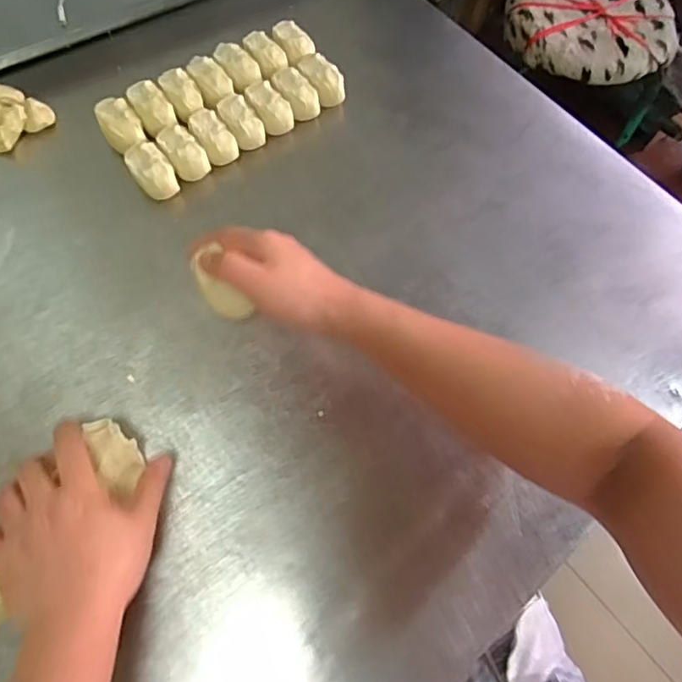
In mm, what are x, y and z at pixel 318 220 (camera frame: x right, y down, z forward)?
(-27, -147, 673)

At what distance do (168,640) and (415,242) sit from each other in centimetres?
44.3

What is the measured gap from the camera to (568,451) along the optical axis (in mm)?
436

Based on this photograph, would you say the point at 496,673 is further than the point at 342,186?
No

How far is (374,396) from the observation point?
0.607 metres

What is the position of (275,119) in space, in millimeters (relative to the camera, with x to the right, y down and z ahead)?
(-81, -276, 683)

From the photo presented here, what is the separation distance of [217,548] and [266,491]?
6.2cm

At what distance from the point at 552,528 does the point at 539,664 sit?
0.109 meters

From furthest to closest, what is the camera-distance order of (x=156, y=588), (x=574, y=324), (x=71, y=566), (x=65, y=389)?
(x=574, y=324) > (x=65, y=389) > (x=156, y=588) > (x=71, y=566)

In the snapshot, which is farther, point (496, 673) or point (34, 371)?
point (34, 371)

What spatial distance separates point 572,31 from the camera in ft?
3.258

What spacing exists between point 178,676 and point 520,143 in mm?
660

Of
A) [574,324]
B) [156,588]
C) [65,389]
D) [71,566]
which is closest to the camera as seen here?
[71,566]

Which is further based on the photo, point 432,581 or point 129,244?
point 129,244

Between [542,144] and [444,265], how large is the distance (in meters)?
0.224

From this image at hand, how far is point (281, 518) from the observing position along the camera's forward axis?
568 millimetres

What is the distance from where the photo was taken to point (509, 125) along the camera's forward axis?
0.723 m

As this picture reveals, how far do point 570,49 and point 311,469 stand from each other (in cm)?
88.6

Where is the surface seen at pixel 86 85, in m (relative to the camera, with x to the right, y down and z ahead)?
(-0.338, -0.341, 0.727)

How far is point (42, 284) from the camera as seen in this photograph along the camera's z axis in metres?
0.640

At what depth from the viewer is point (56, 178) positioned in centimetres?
68.7

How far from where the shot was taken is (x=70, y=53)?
2.397ft

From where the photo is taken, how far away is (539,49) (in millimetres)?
1000
